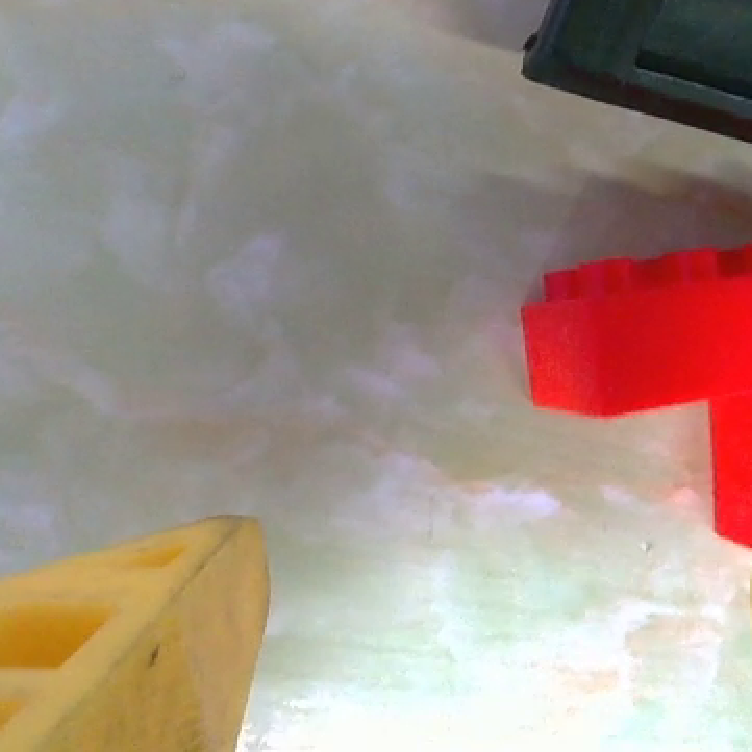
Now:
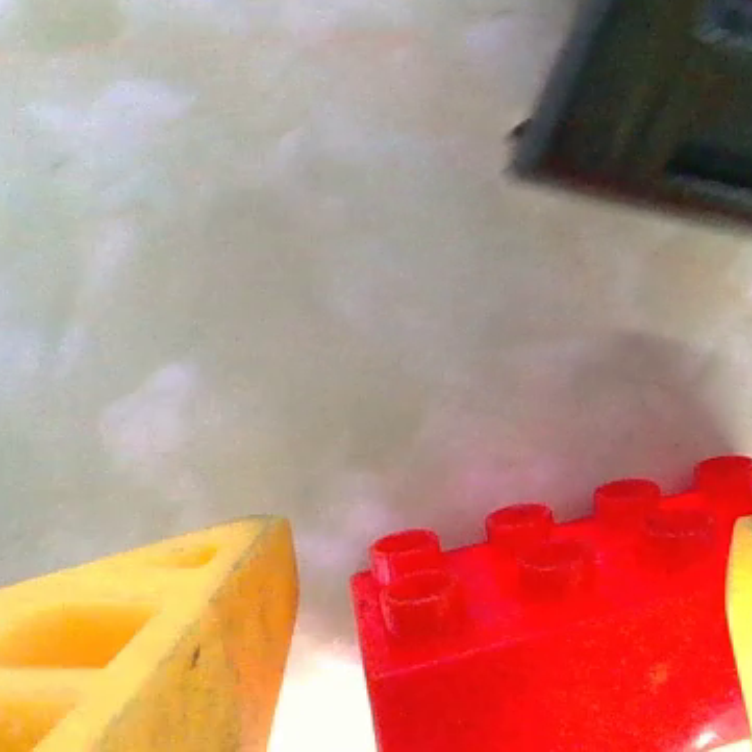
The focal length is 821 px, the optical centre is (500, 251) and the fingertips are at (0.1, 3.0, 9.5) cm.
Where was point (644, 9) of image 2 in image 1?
out of view
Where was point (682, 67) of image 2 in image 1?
out of view
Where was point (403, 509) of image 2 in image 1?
[442, 352]
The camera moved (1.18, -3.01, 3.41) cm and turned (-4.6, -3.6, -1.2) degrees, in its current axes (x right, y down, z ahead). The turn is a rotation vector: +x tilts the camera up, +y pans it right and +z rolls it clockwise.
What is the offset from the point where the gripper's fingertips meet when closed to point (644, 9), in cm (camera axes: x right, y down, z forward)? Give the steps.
Match in image 1: out of view, so can't triangulate
Depth: about 7.6 cm
Right of the camera = (x - centre x) * depth / focal length = (644 - 500) * 7.6 / 821 = 1.3 cm
Down from the camera = (y - centre y) * depth / focal length = (9 - 251) * 7.6 / 821 = -2.2 cm
Offset = (right, down, depth) - fingertips = (1.3, -2.2, 7.6) - (0.1, 3.0, 9.5) = (1.2, -5.2, -1.9) cm
Would the fingertips close on that exact spot? no
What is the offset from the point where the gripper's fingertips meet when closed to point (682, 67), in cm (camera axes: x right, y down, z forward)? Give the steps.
Match in image 1: out of view, so can't triangulate
Depth: about 8.1 cm
Right of the camera = (x - centre x) * depth / focal length = (682 - 500) * 8.1 / 821 = 1.8 cm
Down from the camera = (y - centre y) * depth / focal length = (67 - 251) * 8.1 / 821 = -1.8 cm
Offset = (right, down, depth) - fingertips = (1.8, -1.8, 8.1) - (0.1, 3.0, 9.5) = (1.7, -4.8, -1.4) cm
Would the fingertips close on that exact spot? no
